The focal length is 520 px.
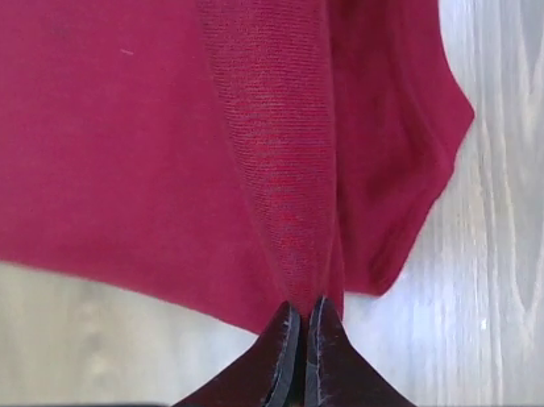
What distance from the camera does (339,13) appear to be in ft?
0.688

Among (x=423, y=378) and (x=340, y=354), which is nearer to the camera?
(x=340, y=354)

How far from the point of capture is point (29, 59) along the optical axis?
0.242m

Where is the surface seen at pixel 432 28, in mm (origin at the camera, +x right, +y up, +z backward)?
(64, 69, -206)

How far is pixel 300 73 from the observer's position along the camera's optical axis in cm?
15.0

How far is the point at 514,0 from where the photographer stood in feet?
0.674

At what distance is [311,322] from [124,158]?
14.9 centimetres

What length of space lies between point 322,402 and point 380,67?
16.3 centimetres

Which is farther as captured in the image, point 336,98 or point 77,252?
point 77,252

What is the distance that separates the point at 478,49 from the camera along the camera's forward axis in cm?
21.1

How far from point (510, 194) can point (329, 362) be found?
0.517ft

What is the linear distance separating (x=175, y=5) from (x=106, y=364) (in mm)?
172

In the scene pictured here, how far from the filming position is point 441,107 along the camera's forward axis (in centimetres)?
20.8

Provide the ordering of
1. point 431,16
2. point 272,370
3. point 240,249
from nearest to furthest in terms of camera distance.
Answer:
1. point 272,370
2. point 431,16
3. point 240,249

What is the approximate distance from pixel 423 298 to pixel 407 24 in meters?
0.118

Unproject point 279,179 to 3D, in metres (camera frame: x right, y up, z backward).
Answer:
(0.002, 0.007, -0.149)

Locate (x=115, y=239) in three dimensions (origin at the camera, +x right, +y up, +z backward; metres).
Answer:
(-0.072, -0.017, -0.247)

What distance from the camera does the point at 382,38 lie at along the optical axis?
8.19 inches

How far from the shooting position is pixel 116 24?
0.761 ft

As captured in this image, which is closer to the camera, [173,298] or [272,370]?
[272,370]

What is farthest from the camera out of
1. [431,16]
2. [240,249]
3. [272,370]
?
[240,249]

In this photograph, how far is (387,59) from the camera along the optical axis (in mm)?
209

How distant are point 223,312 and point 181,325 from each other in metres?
0.025
